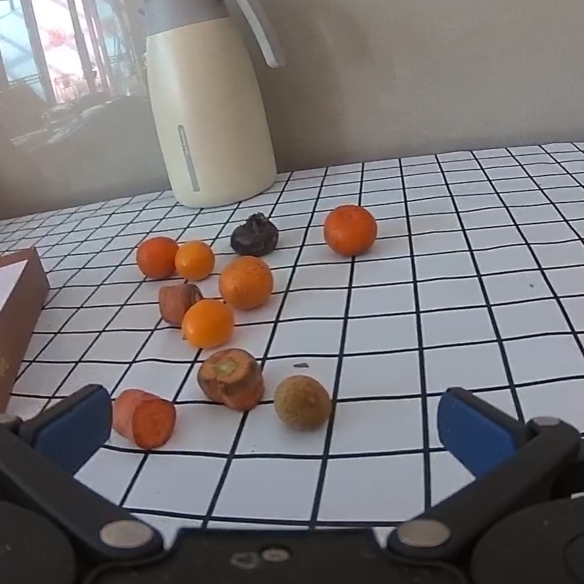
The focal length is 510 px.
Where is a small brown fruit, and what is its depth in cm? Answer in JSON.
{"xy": [302, 399], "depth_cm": 24.1}
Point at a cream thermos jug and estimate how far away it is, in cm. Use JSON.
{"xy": [200, 73], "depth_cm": 53.2}
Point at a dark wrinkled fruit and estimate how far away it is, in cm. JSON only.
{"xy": [256, 237], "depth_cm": 44.1}
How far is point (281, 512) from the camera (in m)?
0.203
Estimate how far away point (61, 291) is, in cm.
47.3
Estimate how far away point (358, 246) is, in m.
0.399
